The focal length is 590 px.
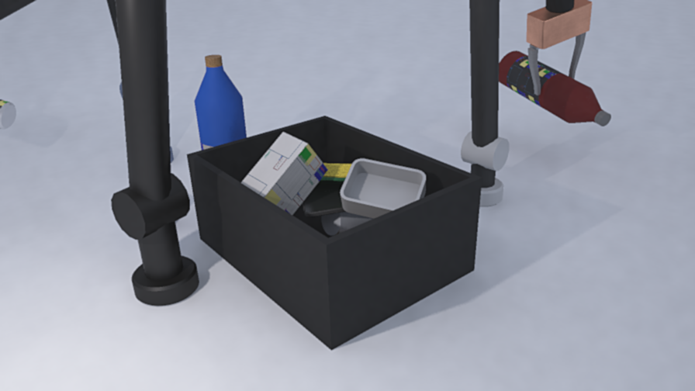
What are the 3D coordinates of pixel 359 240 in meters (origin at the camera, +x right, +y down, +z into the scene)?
(0.016, 0.060, 0.776)

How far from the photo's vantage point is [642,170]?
1.318 meters

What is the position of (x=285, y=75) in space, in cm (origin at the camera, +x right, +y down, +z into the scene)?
(-22.1, -42.9, 211.3)

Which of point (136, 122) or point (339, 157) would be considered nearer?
point (136, 122)

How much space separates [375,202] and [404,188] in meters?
0.056

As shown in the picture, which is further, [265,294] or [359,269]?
[265,294]

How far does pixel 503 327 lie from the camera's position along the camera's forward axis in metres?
0.849

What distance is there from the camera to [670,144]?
1.447 metres

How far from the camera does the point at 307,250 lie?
783mm

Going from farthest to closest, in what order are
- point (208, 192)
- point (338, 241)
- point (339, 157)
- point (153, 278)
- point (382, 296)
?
1. point (339, 157)
2. point (208, 192)
3. point (153, 278)
4. point (382, 296)
5. point (338, 241)

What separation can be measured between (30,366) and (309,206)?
459 millimetres

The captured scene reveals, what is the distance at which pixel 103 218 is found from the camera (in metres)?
1.179

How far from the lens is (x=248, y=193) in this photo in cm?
87.6

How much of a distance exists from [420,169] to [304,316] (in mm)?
319

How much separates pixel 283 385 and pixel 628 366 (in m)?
0.451

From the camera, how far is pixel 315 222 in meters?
1.136

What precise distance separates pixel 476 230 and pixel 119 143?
1.026 meters

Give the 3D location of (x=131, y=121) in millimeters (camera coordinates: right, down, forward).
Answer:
(-287, -98, 784)

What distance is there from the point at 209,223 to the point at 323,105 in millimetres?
844

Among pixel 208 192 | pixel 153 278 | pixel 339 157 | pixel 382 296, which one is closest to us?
pixel 382 296

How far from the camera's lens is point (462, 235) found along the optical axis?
0.925 metres

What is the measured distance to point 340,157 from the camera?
3.833 feet
